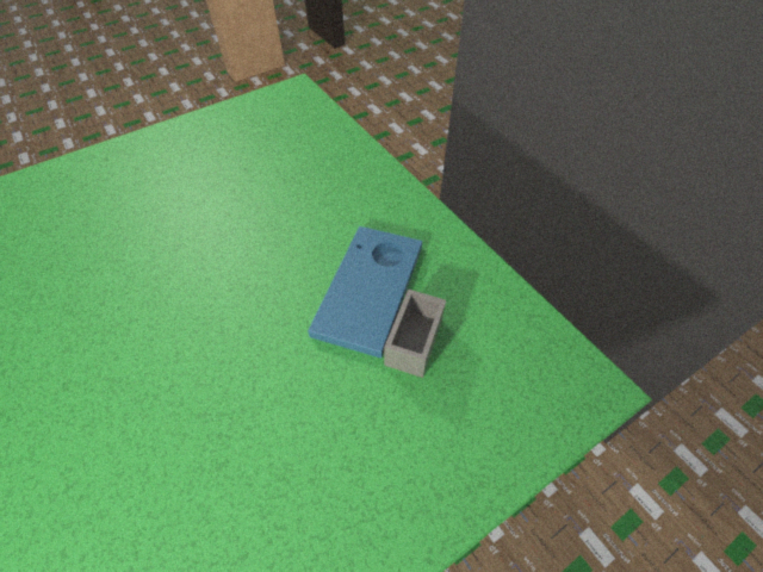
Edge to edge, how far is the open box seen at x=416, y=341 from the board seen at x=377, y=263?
6 mm
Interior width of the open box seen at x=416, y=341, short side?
30 mm
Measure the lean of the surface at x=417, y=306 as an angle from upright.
0 degrees
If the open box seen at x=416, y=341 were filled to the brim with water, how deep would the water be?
33 mm
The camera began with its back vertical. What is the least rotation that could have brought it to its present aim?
54 degrees
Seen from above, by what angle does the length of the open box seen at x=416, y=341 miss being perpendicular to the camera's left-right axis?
21 degrees
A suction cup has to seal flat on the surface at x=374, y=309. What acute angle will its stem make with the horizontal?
90 degrees
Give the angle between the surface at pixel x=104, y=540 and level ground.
0 degrees
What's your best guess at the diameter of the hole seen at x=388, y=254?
37 mm
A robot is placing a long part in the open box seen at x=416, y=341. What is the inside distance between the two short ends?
61 mm
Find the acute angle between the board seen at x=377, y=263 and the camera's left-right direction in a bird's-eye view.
72 degrees
